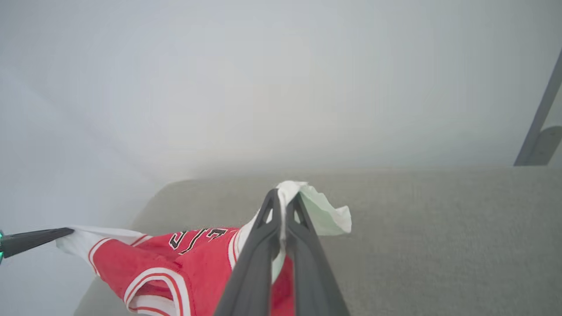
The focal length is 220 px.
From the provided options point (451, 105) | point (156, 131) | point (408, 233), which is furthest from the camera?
point (156, 131)

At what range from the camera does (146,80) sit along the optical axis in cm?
53.4

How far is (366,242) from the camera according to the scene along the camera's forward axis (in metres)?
0.317

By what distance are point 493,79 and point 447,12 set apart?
14.8 centimetres

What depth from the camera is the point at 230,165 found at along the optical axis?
27.71 inches

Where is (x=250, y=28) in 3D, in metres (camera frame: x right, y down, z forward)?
(-0.055, -0.233, 0.390)

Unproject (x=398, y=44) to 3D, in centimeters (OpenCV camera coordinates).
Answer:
(19.4, -18.7, 35.3)

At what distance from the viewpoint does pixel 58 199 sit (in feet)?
2.608

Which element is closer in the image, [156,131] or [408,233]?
[408,233]

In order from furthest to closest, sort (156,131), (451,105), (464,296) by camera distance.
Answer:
(156,131), (451,105), (464,296)

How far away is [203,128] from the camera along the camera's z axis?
613 mm

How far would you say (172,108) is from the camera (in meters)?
0.583

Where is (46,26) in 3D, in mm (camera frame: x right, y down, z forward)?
(-581, -324, 498)

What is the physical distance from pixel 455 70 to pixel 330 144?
27.6cm

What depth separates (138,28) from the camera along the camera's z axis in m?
0.441

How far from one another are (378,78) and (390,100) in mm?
54

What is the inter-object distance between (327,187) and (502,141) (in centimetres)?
36.9

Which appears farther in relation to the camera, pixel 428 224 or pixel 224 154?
pixel 224 154

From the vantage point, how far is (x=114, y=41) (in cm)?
47.7

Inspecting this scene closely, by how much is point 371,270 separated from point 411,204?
0.124 m

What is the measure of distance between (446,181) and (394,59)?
0.728 ft

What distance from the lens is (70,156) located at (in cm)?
81.8

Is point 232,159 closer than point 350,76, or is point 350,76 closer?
point 350,76
